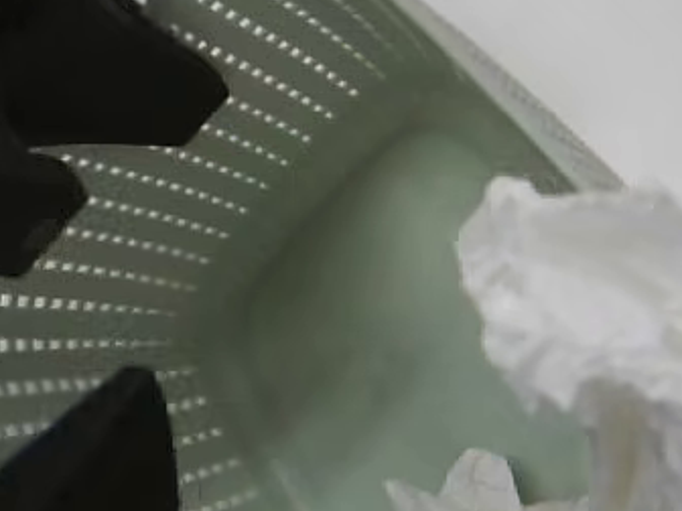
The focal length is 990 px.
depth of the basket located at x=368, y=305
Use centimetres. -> 31.7 cm
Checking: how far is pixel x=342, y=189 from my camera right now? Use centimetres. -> 33.0 cm
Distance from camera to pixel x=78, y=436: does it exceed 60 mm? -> yes
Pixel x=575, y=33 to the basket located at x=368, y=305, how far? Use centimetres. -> 10.7 cm
